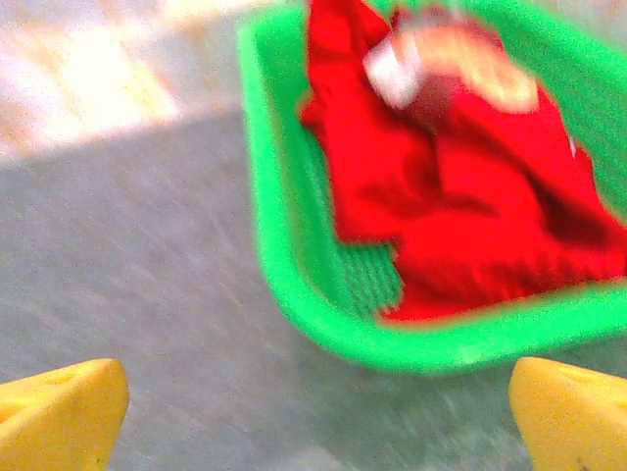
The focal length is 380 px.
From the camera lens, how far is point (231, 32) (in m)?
0.408

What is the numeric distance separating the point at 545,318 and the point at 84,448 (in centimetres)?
14.2

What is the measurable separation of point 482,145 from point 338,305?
13.1 cm

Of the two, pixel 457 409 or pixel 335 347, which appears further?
pixel 457 409

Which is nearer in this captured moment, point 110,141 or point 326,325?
point 326,325

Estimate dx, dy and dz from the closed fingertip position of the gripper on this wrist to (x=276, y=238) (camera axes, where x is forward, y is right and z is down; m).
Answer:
(0.077, -0.018, -0.032)

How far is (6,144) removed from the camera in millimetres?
405

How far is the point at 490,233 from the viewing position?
0.619ft

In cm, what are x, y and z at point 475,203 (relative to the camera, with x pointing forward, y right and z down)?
(20.0, 8.3, -1.5)

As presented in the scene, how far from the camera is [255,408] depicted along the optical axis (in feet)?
0.711

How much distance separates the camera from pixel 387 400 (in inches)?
8.48

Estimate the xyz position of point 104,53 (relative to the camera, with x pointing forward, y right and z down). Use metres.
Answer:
(0.381, -0.214, -0.180)

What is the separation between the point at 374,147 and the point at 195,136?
0.705ft

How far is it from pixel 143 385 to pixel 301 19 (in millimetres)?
343

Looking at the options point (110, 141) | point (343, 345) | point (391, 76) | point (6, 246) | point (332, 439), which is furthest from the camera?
point (110, 141)

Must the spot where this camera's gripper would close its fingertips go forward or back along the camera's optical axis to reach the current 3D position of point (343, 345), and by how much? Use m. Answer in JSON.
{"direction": "forward", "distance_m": 0.045}

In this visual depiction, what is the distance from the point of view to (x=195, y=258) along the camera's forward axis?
294mm

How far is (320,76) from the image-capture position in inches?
15.06

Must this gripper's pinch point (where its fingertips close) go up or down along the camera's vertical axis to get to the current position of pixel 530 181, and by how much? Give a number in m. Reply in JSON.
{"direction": "up", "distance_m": 0.062}

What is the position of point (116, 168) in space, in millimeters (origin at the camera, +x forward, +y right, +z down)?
(379, -201, -64)

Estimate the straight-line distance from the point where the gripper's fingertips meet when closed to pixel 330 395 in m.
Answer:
0.139

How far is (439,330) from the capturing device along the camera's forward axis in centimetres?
13.9

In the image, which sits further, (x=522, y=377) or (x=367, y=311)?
(x=367, y=311)

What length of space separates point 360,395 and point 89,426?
165 mm

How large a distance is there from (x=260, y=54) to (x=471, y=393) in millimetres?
311

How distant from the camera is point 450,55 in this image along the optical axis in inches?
9.45

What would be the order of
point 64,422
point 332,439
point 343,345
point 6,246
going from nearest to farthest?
point 64,422, point 343,345, point 332,439, point 6,246
